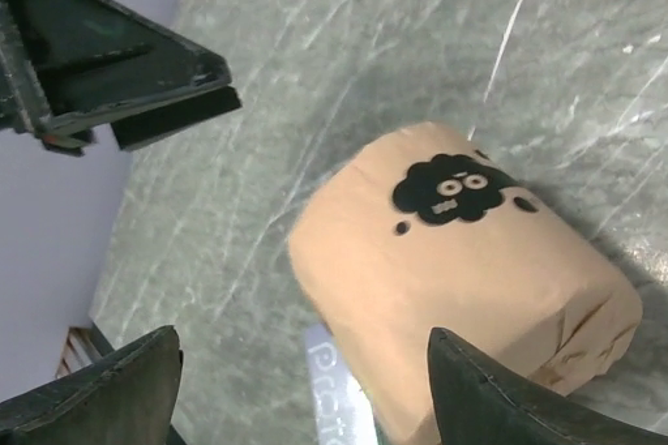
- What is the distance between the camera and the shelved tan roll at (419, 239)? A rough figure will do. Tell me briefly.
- Depth: 19cm.
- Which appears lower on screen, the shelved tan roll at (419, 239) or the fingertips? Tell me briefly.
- In the photo, the fingertips appear lower than the shelved tan roll at (419, 239).
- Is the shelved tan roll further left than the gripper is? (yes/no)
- no
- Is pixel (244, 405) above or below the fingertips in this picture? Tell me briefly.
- Pixel (244, 405) appears below the fingertips in the picture.
